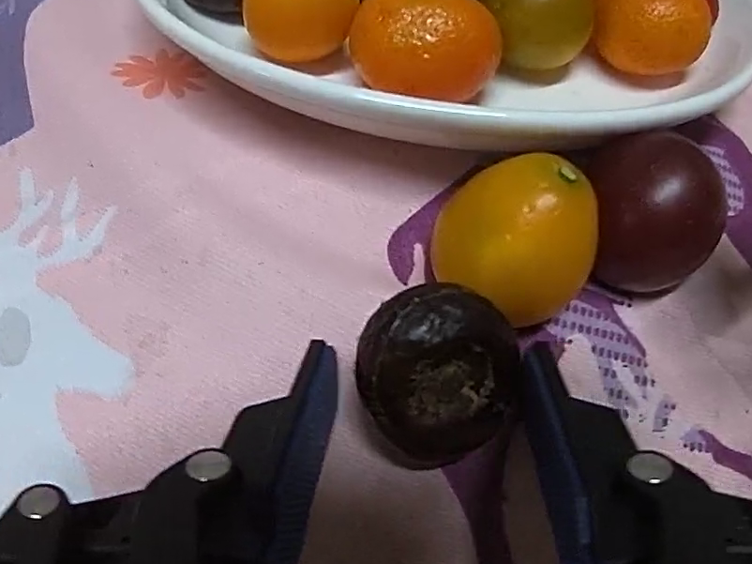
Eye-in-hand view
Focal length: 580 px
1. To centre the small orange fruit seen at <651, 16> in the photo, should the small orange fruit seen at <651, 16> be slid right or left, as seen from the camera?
left
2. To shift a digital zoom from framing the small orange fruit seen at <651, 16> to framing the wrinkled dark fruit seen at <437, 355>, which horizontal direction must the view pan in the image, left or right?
left
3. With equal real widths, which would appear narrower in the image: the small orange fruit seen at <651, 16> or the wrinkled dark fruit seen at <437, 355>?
the small orange fruit
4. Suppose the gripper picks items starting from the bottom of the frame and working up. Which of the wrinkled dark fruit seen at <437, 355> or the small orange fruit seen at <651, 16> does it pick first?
the wrinkled dark fruit
